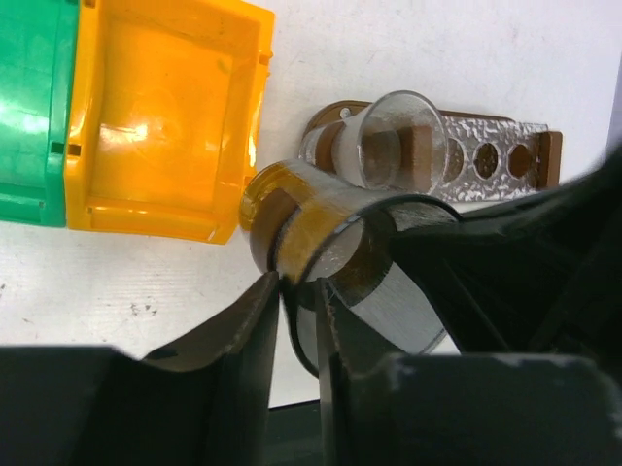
Input: What is the distance between the camera and the spot at [221, 437]?
Output: Close to 6.3 centimeters.
Input: What is the distance between the camera and the spot at [215, 76]?
Output: Close to 33.2 centimeters.
Input: What is the distance between the camera and the spot at [366, 237]?
Output: Close to 18.8 centimeters.
Input: What is the distance between the camera and the spot at [136, 190]?
Output: Close to 31.8 centimeters.
Input: What is the distance between the camera and the spot at [160, 293]?
Output: Close to 34.4 centimeters.
Input: What is the distance between the camera and the spot at [527, 45]?
Output: Close to 48.7 centimeters.
Input: Please report the distance between the lens and the spot at [135, 262].
Output: About 33.1 centimeters.
Input: How long would a straight line from the spot at [366, 237] to the spot at [221, 437] be?
Output: The distance is about 13.6 centimeters.
